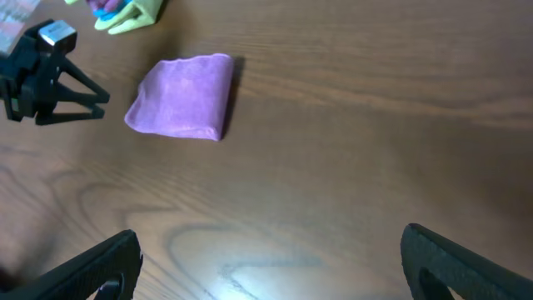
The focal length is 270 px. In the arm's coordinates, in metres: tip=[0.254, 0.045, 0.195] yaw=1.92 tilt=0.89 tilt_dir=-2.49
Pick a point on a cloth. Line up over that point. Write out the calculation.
Cloth: pixel (178, 107)
Spot straight below the gripper: (335, 260)
Offset right in the picture ≈ -0.194 m
Offset up in the picture ≈ 0.198 m
Picture right, in the arm's axes = (cos(yaw), sin(yaw)) = (cos(1.92), sin(1.92)) = (-0.342, 0.940)
Picture up, in the arm's axes = (-sin(yaw), cos(yaw)) = (-0.940, -0.342)
Move = offset right · picture right + offset up · picture up = -0.194 · (-0.342, 0.940) + 0.198 · (-0.940, -0.342) = (-0.120, -0.250) m
Goal = tip + move = (0.254, 0.045) + (-0.120, -0.250) = (0.134, -0.205) m
Distance to move = √((-0.120)² + (-0.250)²) = 0.277 m
Lined up before the move (within 0.02 m)? 0.277 ≥ 0.02, so no
